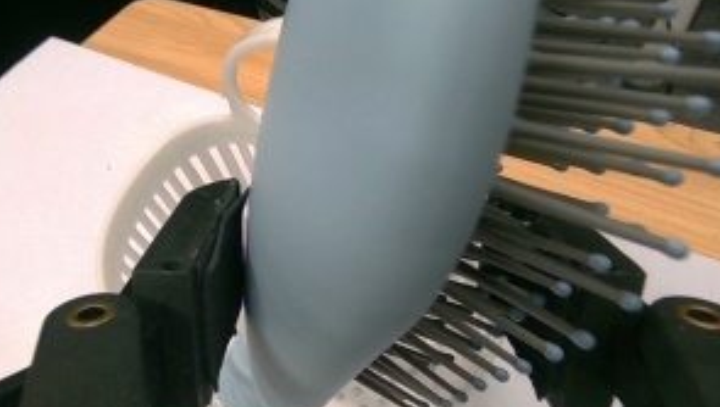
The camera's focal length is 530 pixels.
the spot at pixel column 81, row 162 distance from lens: 33.1 cm
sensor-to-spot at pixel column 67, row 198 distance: 31.3 cm
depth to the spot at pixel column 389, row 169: 6.2 cm
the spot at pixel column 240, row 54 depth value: 16.7 cm
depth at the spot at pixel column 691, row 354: 6.6 cm
